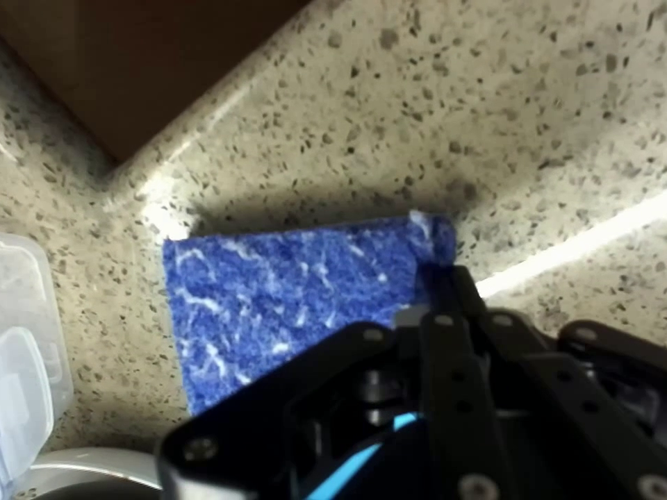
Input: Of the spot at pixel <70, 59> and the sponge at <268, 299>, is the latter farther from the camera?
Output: no
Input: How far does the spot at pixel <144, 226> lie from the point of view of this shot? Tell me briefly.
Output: The distance from the camera to the spot at pixel <144, 226> is 20.1 centimeters.
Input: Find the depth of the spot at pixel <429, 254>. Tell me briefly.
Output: The depth of the spot at pixel <429, 254> is 15.5 centimeters.
